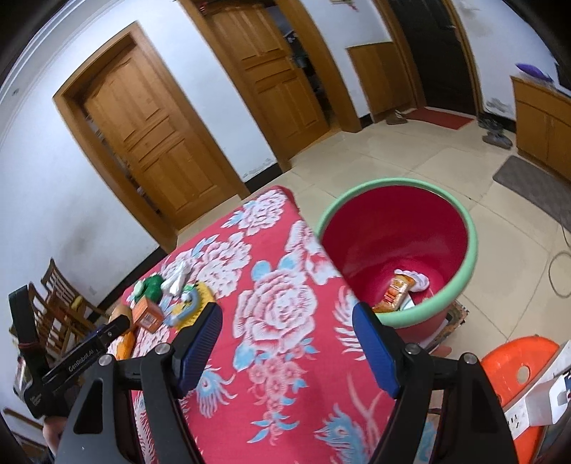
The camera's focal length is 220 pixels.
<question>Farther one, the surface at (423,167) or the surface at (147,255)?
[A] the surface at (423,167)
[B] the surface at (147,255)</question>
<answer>[B] the surface at (147,255)</answer>
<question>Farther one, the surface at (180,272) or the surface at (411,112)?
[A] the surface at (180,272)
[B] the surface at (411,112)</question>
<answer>[B] the surface at (411,112)</answer>
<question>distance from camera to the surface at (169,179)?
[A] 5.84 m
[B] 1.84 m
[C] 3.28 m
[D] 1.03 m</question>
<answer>[B] 1.84 m</answer>
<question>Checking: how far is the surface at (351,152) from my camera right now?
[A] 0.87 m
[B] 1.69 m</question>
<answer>[B] 1.69 m</answer>
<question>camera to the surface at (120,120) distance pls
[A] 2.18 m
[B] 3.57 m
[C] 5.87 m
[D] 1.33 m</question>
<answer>[D] 1.33 m</answer>
